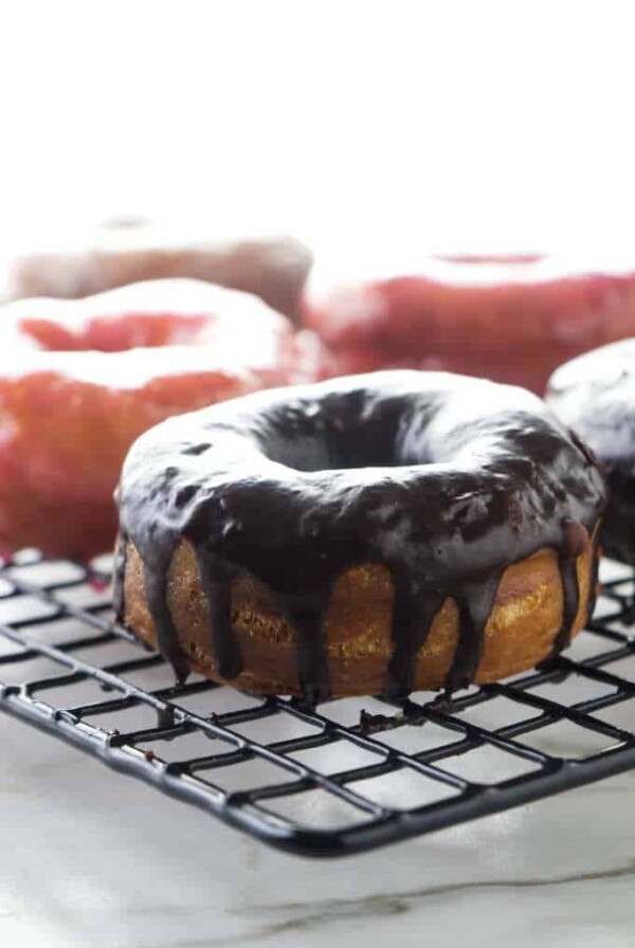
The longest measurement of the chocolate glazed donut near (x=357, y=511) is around eight centimetres.
